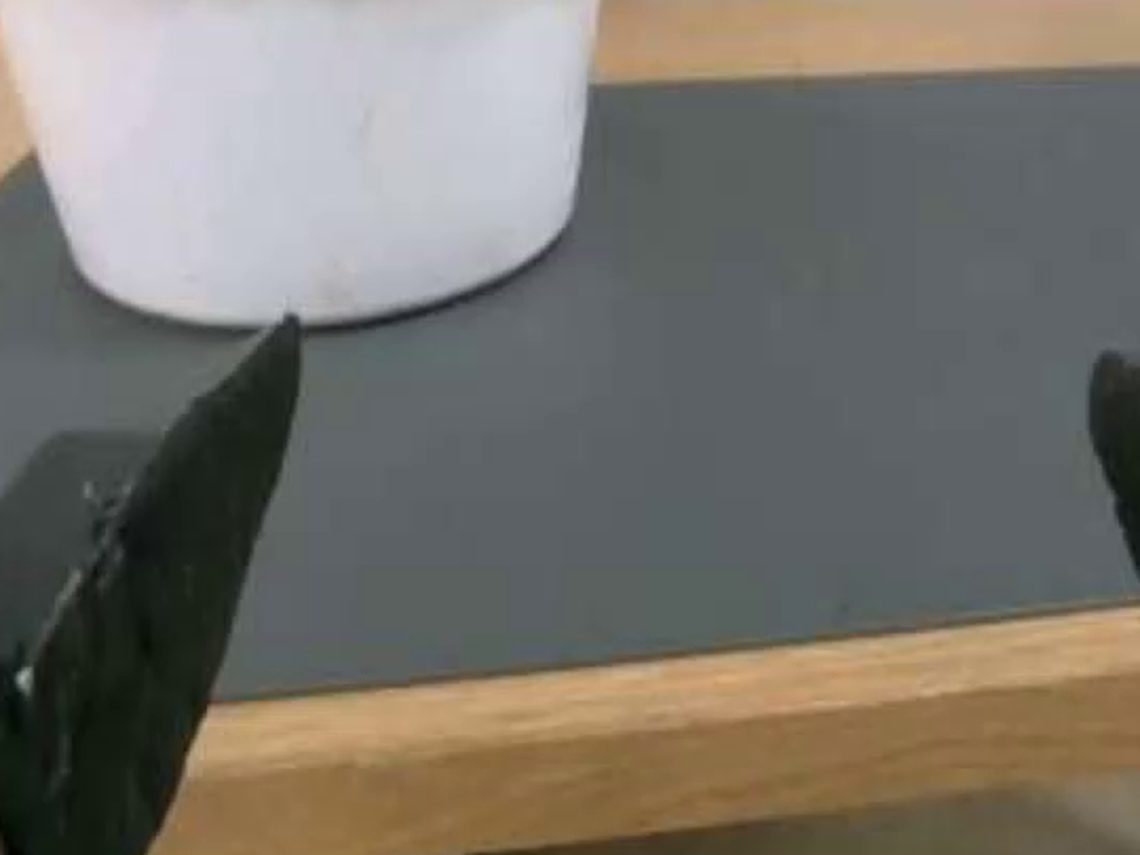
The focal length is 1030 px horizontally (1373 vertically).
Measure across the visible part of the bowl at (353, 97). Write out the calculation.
Real size ≈ 18.8 cm
Edges: (17, 97), (587, 97)
Size in the image = 587 - 17 = 570 px
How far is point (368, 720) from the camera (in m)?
0.221
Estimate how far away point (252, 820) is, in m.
0.220
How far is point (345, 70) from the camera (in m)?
0.302
